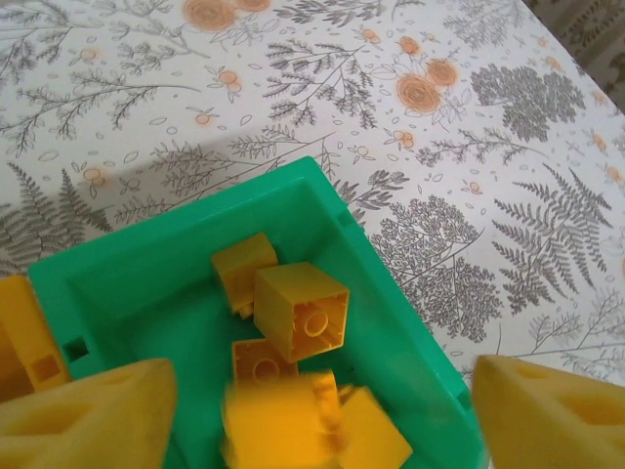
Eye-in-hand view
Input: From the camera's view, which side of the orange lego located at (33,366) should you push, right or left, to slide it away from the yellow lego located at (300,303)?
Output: Right
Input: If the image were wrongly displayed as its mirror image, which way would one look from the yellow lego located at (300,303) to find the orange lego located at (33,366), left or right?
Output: Right
